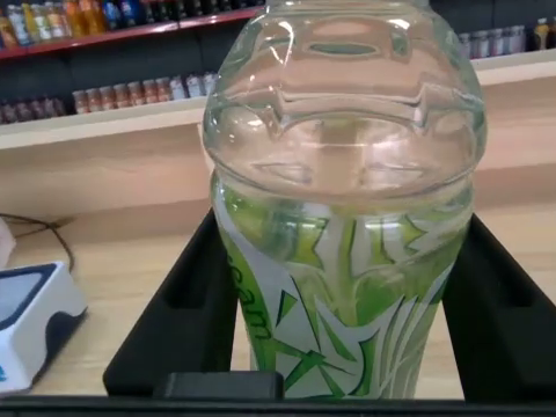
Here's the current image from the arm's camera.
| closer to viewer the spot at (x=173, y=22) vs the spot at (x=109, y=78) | The spot at (x=173, y=22) |
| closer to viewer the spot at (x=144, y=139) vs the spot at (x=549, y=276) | The spot at (x=549, y=276) |
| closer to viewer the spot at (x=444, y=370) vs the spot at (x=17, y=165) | The spot at (x=444, y=370) |
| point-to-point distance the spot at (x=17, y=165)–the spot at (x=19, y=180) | 3.4 cm |
